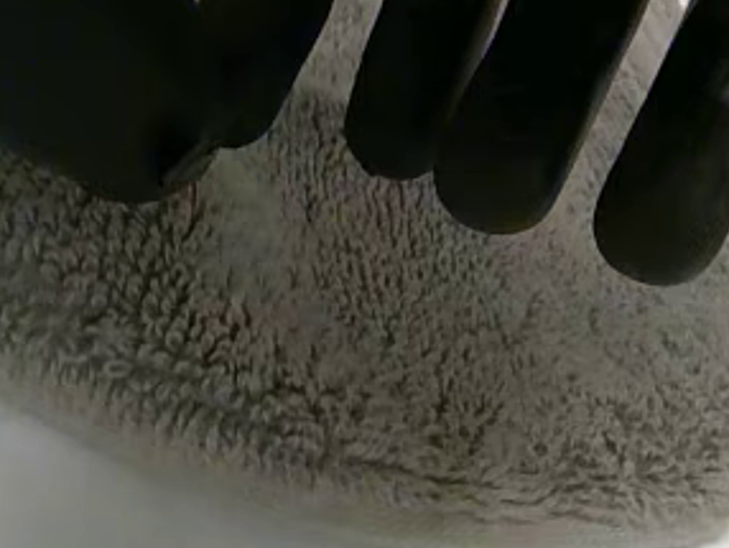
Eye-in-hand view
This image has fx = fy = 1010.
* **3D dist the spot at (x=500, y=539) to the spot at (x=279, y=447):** 3.9 cm.
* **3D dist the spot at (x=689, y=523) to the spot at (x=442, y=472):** 5.5 cm.
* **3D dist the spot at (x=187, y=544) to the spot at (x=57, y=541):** 1.7 cm.
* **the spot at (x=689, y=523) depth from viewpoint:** 18.1 cm.
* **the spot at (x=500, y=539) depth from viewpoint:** 15.6 cm.
